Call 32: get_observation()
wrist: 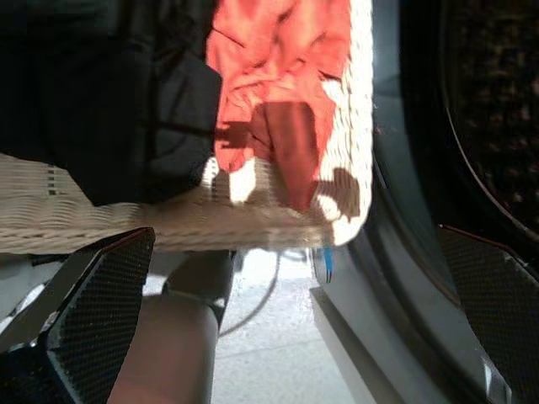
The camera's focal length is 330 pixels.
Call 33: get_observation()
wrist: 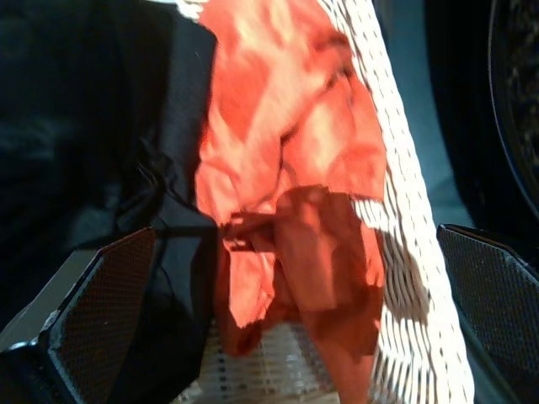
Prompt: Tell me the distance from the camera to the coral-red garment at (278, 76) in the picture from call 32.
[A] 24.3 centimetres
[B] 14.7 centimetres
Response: [A]

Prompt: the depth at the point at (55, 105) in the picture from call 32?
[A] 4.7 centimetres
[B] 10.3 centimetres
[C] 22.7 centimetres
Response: [C]

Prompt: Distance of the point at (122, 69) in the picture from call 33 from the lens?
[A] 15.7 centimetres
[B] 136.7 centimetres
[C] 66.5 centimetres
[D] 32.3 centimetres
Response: [A]

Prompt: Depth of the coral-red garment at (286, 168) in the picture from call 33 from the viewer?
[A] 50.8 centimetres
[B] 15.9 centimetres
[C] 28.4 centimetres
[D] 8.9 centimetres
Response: [B]

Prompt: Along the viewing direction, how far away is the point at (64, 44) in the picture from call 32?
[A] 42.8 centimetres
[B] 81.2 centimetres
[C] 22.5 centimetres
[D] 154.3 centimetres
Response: [C]

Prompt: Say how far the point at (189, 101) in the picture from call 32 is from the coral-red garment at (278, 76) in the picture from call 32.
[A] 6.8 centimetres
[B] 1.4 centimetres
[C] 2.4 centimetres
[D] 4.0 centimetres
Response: [A]

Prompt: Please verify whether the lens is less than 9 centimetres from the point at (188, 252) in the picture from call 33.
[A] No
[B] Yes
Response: [A]

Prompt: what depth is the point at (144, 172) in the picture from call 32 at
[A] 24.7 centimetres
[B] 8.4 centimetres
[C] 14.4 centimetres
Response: [A]

